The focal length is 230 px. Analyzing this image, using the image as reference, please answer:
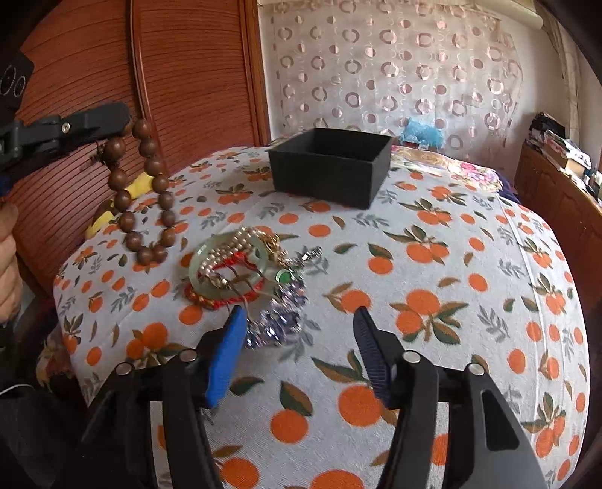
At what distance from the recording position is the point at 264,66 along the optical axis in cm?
174.3

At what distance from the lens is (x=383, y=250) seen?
198 millimetres

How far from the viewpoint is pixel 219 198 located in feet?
0.980

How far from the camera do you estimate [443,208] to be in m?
0.241

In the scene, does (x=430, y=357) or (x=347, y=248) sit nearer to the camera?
(x=430, y=357)

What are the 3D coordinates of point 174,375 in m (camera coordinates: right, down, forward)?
(-0.042, 0.041, 0.061)

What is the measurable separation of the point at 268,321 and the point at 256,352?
0.023 metres

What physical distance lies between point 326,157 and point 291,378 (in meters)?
0.205

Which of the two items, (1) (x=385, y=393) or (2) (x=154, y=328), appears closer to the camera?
(1) (x=385, y=393)

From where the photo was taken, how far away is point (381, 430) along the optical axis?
95 mm

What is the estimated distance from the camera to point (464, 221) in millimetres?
221

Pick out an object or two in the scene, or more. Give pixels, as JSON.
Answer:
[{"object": "purple crystal bracelet", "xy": [278, 320]}, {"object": "red braided cord", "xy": [218, 304]}, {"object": "pale green jade bangle", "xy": [229, 263]}]

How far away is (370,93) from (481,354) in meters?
2.129

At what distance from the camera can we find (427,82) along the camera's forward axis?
4.252 feet

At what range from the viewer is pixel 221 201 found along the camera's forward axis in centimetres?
29.1

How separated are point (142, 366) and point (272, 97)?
8.165 ft

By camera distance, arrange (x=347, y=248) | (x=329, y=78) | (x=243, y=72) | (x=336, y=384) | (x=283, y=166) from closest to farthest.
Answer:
(x=336, y=384) → (x=347, y=248) → (x=283, y=166) → (x=243, y=72) → (x=329, y=78)

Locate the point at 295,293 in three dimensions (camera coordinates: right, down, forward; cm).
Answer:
(-0.3, 2.7, 15.7)
